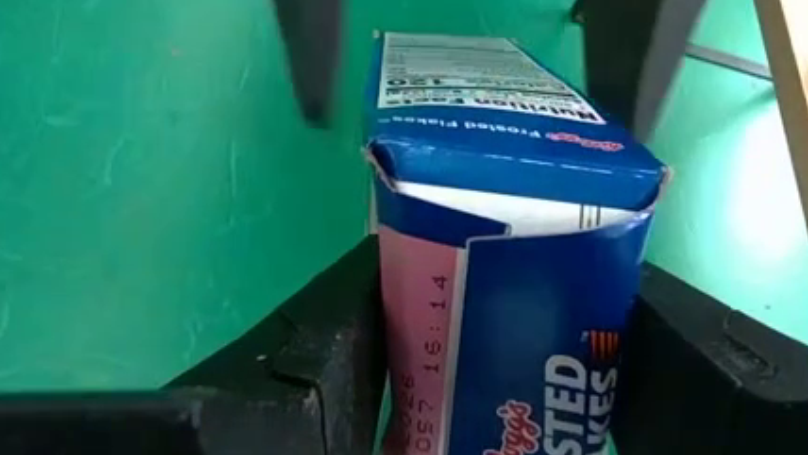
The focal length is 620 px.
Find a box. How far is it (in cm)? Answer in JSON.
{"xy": [516, 184], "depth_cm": 7.5}
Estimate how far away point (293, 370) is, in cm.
6.1
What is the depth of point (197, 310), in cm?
25.2
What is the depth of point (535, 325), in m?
0.078
